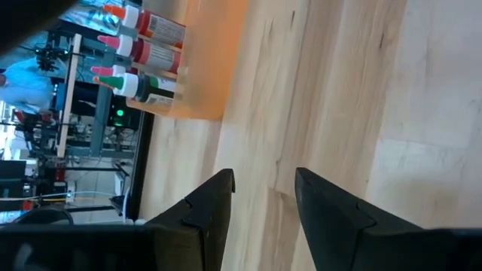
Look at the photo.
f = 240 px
**Question:** How far forward along the gripper's axis does the white cap at 126,41 sit relative to the gripper's fingertips?
**Answer:** Around 9.8 inches to go.

**Question:** How big is the sideways gap from the hand to the white cap at 126,41, and which way?
**Answer:** About 6.5 inches left.

**Question:** Homework: in the wrist camera image, how far above or below the gripper axis is the white cap at 126,41?
**Answer:** Shift 2.6 inches up to line up.

